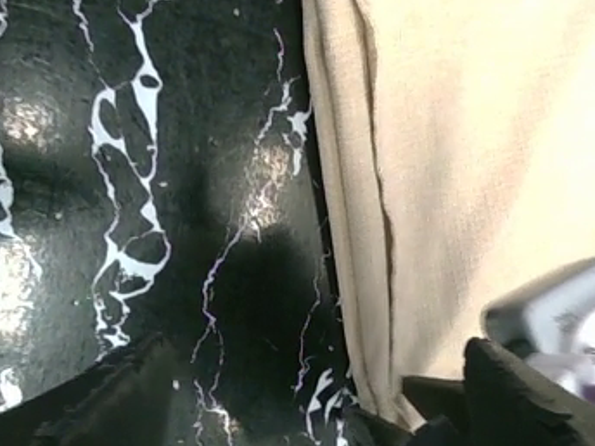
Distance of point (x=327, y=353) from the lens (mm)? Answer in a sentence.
Relative to the camera, point (x=327, y=353) sits at a depth of 320 mm.
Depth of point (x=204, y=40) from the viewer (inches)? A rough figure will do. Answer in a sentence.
Point (x=204, y=40) has a depth from the camera of 10 in.
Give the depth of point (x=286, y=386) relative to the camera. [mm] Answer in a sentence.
The camera is separated from point (x=286, y=386) by 310 mm.
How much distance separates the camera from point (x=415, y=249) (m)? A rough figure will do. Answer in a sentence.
Measured from the camera, point (x=415, y=249) is 0.33 m away.
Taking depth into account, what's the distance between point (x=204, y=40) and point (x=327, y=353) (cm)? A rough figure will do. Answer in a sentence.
Point (x=327, y=353) lies at a distance from point (x=204, y=40) of about 15 cm.
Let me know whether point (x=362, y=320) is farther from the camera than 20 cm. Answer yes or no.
yes
